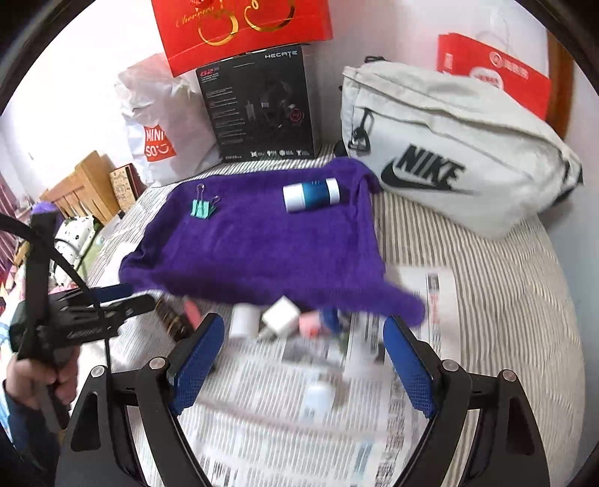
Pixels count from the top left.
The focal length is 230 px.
Measured in 3D, the distance from the white charger plug at (281,313) to the towel at (261,247) is 11.1 centimetres.
Between pixel (252,208) and the white charger plug at (281,313), the one lying at greater depth is pixel (252,208).
In the depth comparison of the bottle at (311,194) and the newspaper at (261,431), the closer one is the newspaper.
Behind the white Nike bag at (448,149), at a greater camera distance, sits pixel (133,221), by 17.6 centimetres.
Judging by eye, the binder clip at (201,207) is 34.4 centimetres from the camera.
From the viewpoint of this photo, the black headset box at (261,109) is 36.2 centimetres away.
